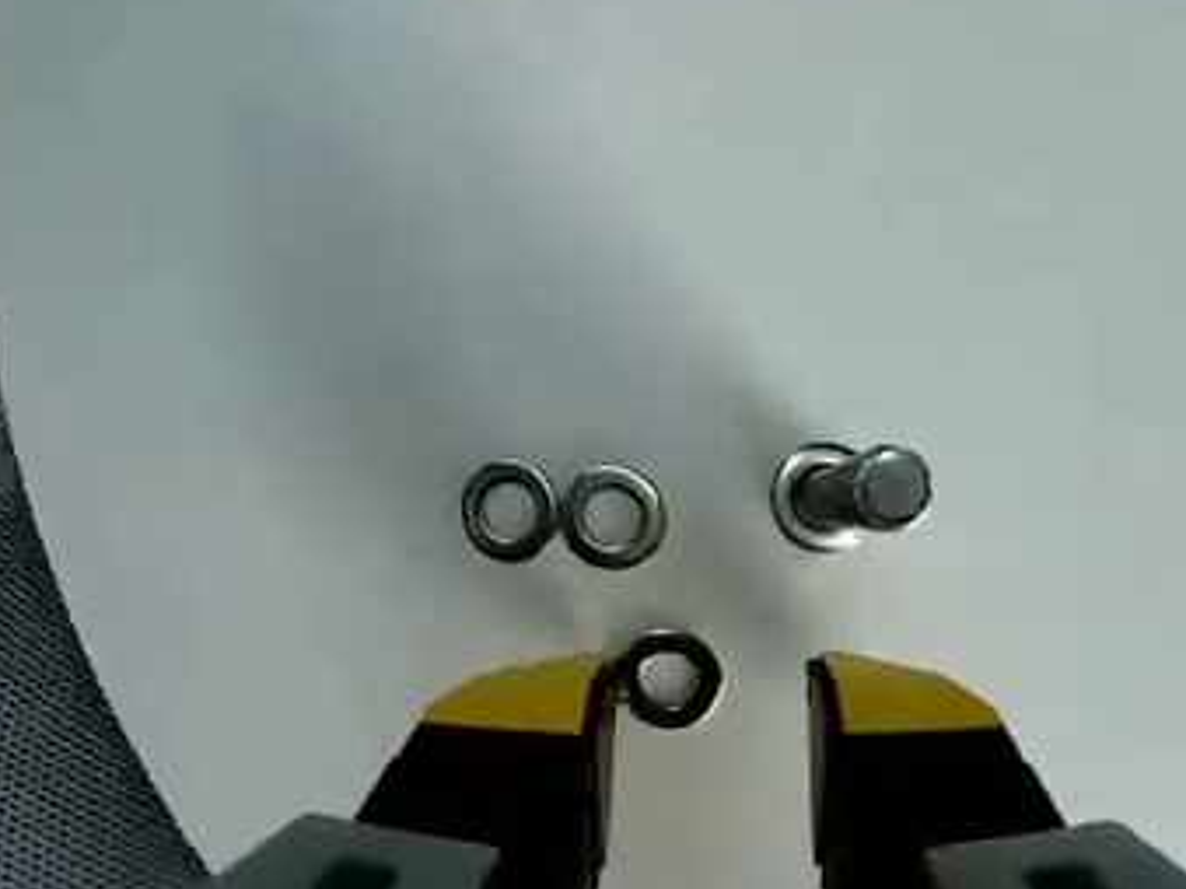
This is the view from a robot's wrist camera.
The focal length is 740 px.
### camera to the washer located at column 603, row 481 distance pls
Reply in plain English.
From the lens, the washer located at column 603, row 481 is about 13.6 cm away.

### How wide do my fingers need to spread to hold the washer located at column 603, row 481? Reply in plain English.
For the washer located at column 603, row 481, the width is 2.0 cm.

